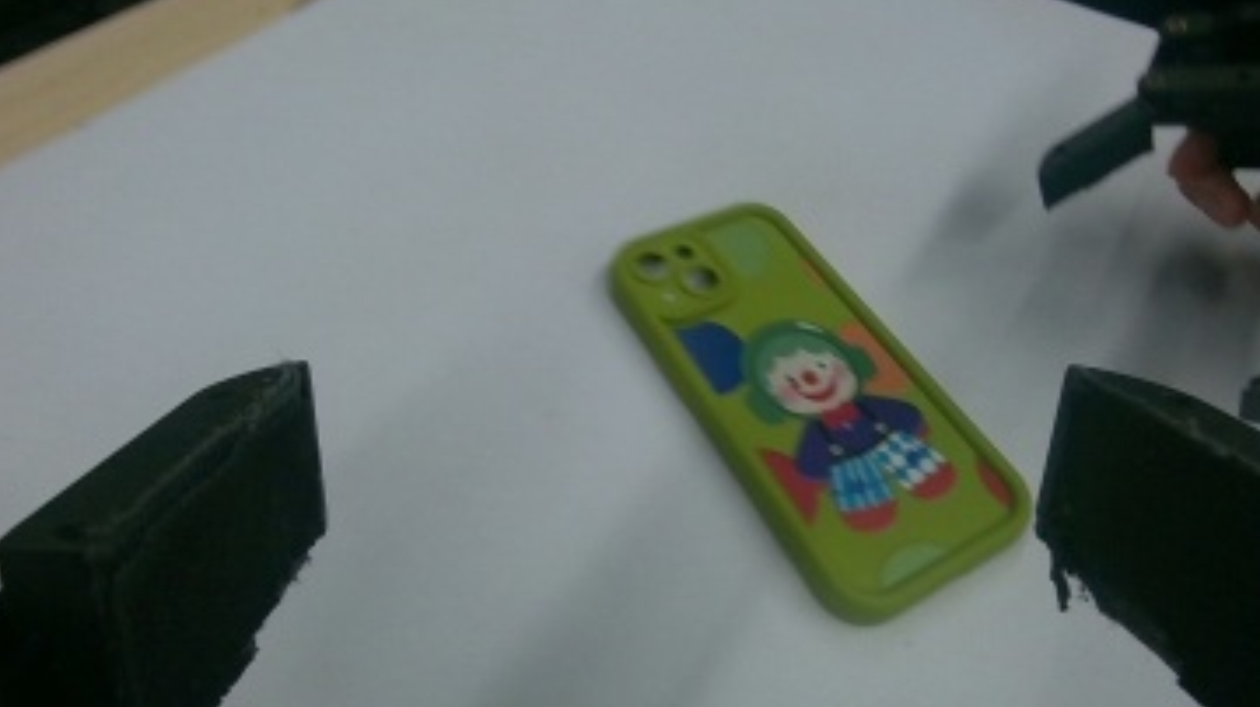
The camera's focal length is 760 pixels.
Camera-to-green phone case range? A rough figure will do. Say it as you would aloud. nine inches
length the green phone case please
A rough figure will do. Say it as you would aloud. six inches
